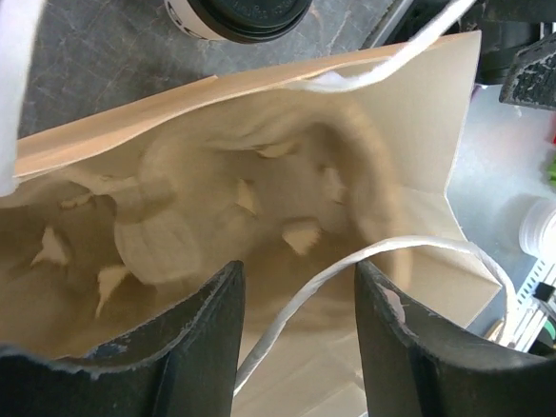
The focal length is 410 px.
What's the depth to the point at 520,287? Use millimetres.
637 mm

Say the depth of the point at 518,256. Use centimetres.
61.7 cm

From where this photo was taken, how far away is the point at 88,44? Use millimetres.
317 mm

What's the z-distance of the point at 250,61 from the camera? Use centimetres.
37.2 cm

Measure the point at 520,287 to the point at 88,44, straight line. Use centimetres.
67.0 cm

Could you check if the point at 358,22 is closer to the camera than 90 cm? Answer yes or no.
yes

